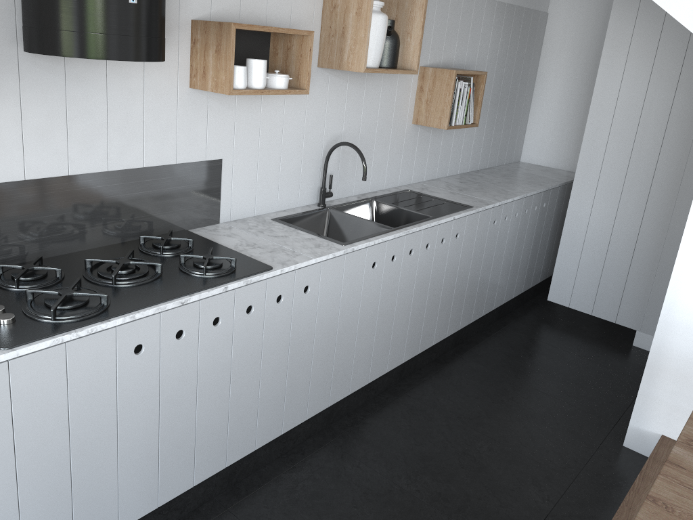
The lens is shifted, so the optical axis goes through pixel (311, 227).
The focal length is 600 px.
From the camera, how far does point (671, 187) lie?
3.60m

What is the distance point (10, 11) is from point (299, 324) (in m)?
1.50

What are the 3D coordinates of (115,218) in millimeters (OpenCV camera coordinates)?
(-760, -37, 2312)

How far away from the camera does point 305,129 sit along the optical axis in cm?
299

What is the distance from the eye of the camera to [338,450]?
8.69 feet

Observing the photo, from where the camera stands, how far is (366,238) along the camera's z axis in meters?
2.68

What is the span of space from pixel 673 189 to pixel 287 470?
2.82m

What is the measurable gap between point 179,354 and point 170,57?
3.72ft

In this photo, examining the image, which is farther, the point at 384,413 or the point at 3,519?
the point at 384,413

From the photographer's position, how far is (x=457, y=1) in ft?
12.2

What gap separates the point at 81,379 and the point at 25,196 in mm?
701

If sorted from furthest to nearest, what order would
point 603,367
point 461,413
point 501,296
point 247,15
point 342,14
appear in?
point 501,296 > point 603,367 > point 461,413 > point 342,14 > point 247,15

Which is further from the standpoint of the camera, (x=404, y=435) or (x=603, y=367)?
(x=603, y=367)

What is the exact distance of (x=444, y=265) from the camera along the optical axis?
3.26 m

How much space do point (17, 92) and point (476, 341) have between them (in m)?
2.95

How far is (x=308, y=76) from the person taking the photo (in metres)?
2.55

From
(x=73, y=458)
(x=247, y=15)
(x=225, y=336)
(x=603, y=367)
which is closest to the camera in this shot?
(x=73, y=458)

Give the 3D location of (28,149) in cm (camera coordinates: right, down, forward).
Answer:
(-95, -26, 200)

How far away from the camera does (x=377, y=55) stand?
9.34 feet

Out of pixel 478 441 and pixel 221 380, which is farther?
pixel 478 441

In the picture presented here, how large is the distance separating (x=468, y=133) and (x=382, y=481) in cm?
262

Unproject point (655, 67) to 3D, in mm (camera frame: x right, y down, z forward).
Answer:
(2040, -955, 3558)

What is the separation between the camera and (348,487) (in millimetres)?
2430
